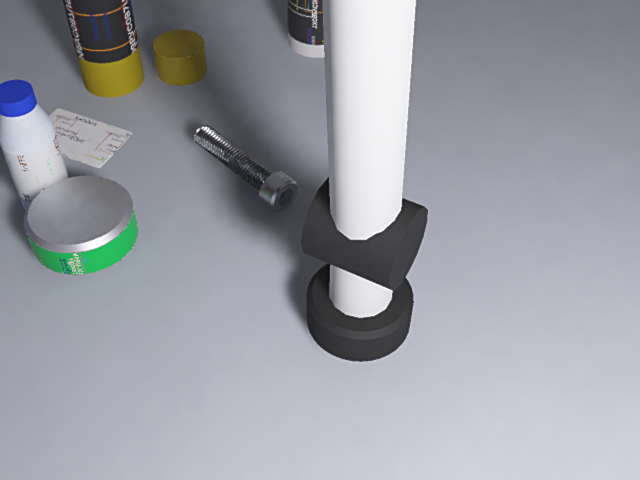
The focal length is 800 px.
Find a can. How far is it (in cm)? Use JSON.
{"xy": [81, 225], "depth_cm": 62.2}
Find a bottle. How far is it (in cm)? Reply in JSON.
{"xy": [28, 141], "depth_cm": 62.1}
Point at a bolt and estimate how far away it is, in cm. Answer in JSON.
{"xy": [249, 170], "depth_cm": 68.6}
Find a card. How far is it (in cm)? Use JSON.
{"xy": [86, 137], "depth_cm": 74.5}
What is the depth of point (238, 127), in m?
0.759
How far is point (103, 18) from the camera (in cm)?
72.5
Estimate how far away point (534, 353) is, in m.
0.588
